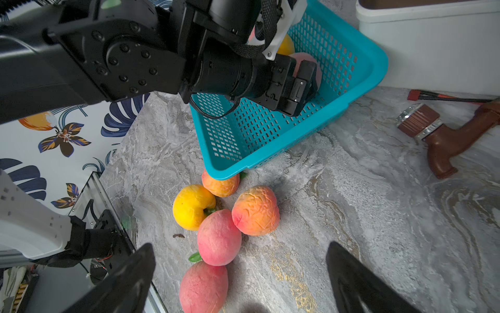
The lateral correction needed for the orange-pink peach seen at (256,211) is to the right.
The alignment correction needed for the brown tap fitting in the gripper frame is 22.1 cm to the right and 2.2 cm up.
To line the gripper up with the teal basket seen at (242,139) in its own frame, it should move 0.3 cm to the left and 5.6 cm down.
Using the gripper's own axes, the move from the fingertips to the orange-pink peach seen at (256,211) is 1.8 cm to the right, 9.3 cm down and 12.7 cm forward.
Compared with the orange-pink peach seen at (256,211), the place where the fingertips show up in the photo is lower.
